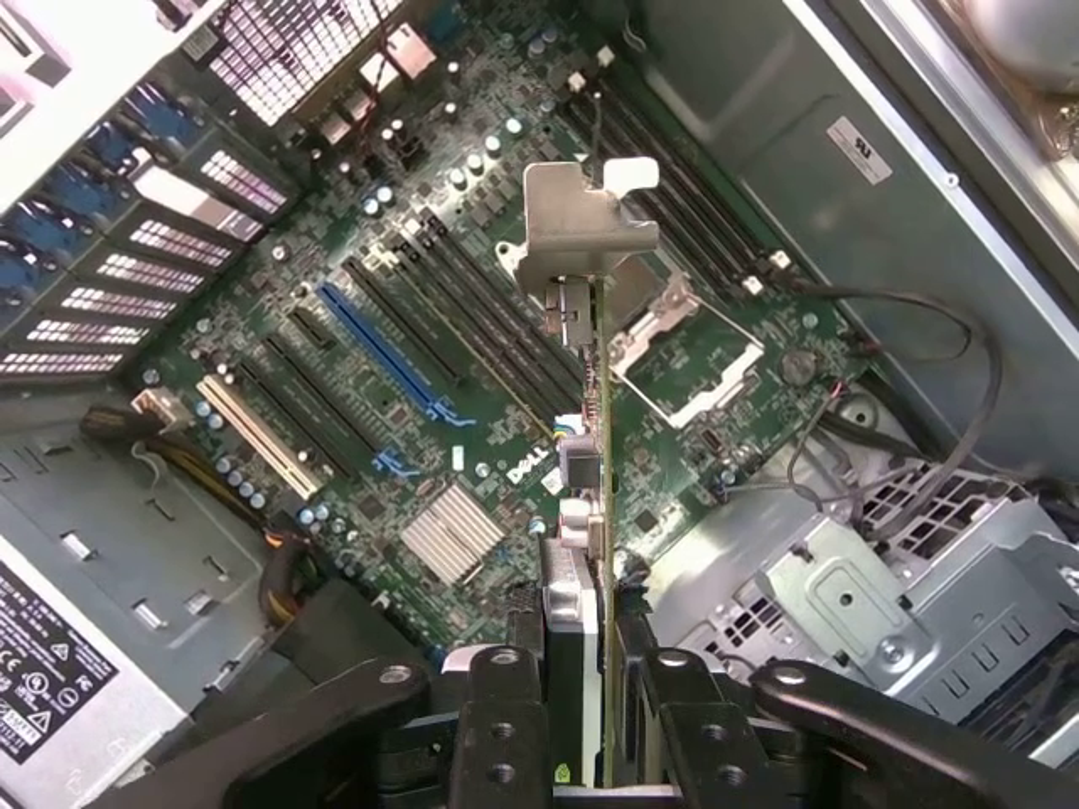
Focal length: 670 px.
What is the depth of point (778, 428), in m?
0.382
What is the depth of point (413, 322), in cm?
36.7
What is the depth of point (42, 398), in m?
0.305
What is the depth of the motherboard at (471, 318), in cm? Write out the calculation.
Real span ≈ 29.6 cm
Edge pixels: (312, 149), (678, 538)
Apparent span = √((678 - 312)² + (538 - 149)²) = 534 px
Distance = focal length · real span / apparent span = 670 · 29.6 / 534 = 37.1 cm
